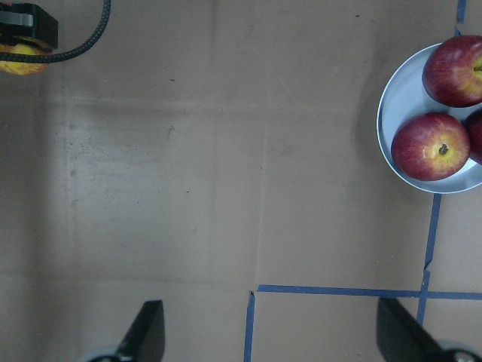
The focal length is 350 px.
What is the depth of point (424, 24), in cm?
42.8
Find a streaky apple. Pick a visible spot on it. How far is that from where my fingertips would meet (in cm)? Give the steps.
Where the fingertips would meet: at (269, 309), depth: about 16.0 cm
Streaky apple: at (431, 145), depth: about 38.2 cm
Forward = object depth - fingertip depth = 38.2 - 16.0 = 22.2 cm
Right of the fingertips: about 19.3 cm
Down from the fingertips: about -9.7 cm
Total distance = sqrt(forward^2 + right^2 + down^2) = sqrt(22.2^2 + 19.3^2 + (-9.7)^2) = 31.0 cm
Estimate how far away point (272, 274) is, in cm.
47.4
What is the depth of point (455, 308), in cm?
48.6
